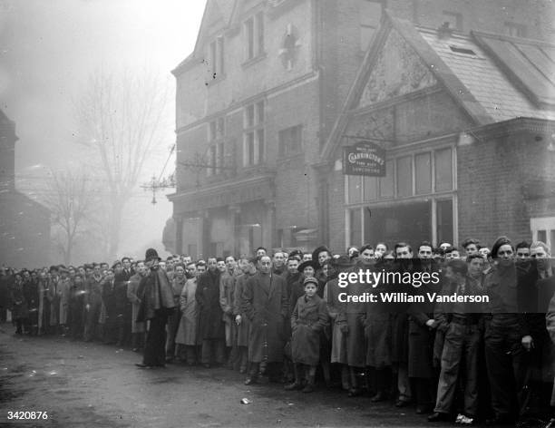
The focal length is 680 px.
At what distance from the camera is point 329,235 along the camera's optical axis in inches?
724

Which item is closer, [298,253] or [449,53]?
[298,253]

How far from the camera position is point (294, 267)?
11117 mm

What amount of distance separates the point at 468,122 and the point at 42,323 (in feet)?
46.9

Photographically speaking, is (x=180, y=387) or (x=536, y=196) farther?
(x=536, y=196)

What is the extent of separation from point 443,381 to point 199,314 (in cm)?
627

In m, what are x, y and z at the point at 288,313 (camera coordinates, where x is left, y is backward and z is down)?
(-0.18, -10.70, 1.57)

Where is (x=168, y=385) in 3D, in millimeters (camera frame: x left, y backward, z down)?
(1669, -10336, 2624)

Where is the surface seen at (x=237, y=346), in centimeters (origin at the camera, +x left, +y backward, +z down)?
(73, -1225, 240)

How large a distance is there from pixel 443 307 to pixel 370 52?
10266mm

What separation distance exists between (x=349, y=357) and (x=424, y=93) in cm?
766

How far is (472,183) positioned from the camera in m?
13.7

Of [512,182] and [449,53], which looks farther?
[449,53]

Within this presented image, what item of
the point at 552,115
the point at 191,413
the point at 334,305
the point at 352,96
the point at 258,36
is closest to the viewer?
the point at 191,413

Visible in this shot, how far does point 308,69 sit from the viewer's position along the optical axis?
2012cm

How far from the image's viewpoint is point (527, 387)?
7156 millimetres

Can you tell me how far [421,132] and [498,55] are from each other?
2716 millimetres

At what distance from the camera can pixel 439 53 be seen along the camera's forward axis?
601 inches

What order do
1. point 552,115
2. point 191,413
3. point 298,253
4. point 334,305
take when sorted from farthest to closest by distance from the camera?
point 552,115 > point 298,253 > point 334,305 > point 191,413

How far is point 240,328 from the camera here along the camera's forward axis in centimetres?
1180

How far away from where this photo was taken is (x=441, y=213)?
14.7 metres

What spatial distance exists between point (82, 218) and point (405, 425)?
165 feet

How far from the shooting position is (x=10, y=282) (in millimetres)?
24438
